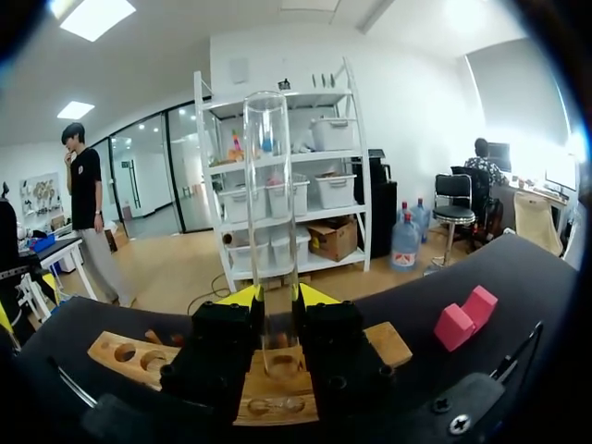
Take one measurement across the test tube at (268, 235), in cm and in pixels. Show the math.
Real span ≈ 2.3 cm
Opposite edges: (249, 236), (295, 234)
Apparent span = √((295 - 249)² + (236 - 234)²) = 46 px
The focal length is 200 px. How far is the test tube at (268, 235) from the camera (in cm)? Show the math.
Distance from the camera = focal length · real span / apparent span = 200 · 2.3 / 46 = 10.0 cm
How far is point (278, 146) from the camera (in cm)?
9.7
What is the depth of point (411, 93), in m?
1.539
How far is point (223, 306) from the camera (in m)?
0.080
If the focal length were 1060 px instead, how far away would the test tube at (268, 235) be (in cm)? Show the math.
Distance from the camera = focal length · real span / apparent span = 1060 · 2.3 / 46 = 53.0 cm
